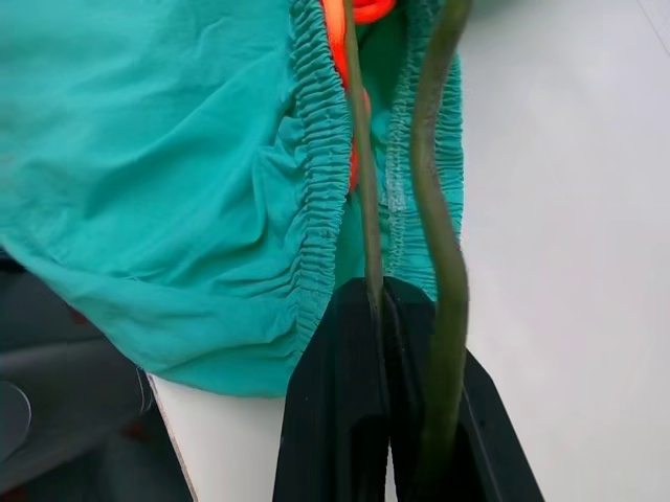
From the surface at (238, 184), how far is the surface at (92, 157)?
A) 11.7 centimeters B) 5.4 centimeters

B)

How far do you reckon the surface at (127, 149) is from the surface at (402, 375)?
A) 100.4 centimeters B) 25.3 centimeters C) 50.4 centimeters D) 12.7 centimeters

D)

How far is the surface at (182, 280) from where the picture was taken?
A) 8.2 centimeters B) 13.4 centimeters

B)

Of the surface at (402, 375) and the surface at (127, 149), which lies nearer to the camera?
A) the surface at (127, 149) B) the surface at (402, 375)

B)

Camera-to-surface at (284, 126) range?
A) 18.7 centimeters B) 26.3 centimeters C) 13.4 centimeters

C)

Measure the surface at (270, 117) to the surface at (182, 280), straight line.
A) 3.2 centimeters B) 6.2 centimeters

B)

